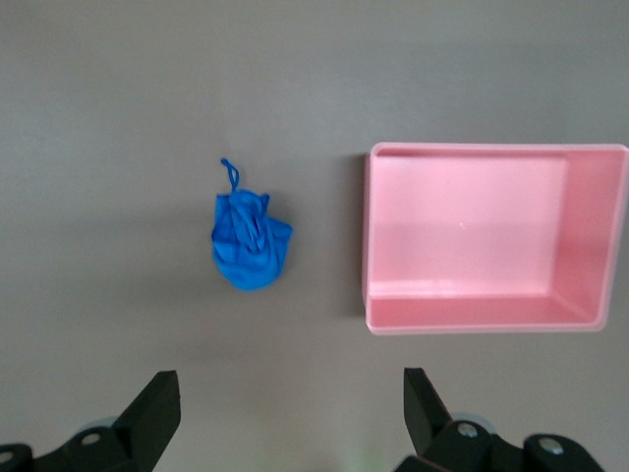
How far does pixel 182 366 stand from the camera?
60.4 centimetres

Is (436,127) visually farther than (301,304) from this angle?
No

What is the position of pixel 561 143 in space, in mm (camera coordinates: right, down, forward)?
(354, -137, 544)

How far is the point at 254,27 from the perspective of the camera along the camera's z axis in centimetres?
50.1

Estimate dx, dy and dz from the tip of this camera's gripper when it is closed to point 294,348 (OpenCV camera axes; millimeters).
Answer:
(-25, 116, 440)

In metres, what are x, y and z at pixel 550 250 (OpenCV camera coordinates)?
(0.360, 0.020, 0.581)

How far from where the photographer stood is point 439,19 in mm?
505

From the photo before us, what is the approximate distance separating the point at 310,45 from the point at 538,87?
32.3 cm

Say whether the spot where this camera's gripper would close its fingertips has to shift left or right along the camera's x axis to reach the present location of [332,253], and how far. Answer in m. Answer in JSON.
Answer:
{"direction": "right", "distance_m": 0.034}

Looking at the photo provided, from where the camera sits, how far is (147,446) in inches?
4.80

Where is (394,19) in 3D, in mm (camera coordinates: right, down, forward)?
(104, -292, 504)

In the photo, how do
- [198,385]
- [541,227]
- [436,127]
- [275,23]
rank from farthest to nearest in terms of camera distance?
[198,385] → [541,227] → [436,127] → [275,23]

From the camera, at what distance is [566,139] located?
543 millimetres

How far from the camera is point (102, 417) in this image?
2.032ft

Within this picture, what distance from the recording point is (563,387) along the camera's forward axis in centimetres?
63.3

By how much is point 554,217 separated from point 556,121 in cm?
14.0

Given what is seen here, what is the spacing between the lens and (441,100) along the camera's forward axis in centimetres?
52.8

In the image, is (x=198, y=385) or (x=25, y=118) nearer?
(x=25, y=118)

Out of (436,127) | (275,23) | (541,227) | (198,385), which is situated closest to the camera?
(275,23)

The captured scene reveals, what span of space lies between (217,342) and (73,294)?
230mm

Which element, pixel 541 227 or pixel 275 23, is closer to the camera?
pixel 275 23

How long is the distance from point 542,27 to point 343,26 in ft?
0.886

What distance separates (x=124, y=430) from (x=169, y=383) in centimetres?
2.8

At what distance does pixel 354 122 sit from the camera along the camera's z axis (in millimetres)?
531

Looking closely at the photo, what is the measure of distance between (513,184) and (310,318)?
0.364 m

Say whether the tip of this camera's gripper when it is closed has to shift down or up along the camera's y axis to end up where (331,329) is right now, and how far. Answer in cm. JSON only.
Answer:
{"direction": "down", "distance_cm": 8.5}

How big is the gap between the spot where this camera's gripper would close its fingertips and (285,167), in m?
0.413
